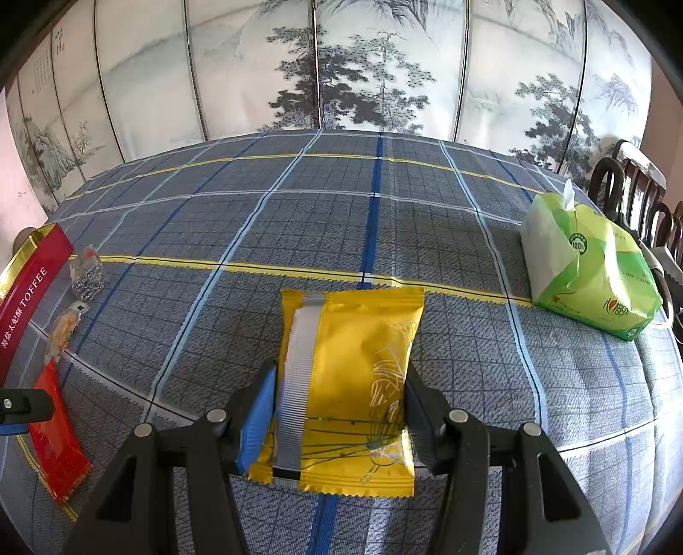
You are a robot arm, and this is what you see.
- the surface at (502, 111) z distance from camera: 623 millimeters
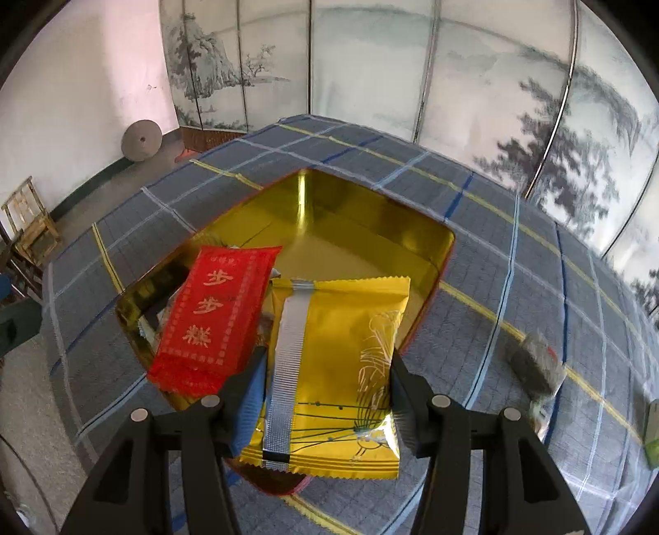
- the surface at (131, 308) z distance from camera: 155 millimeters
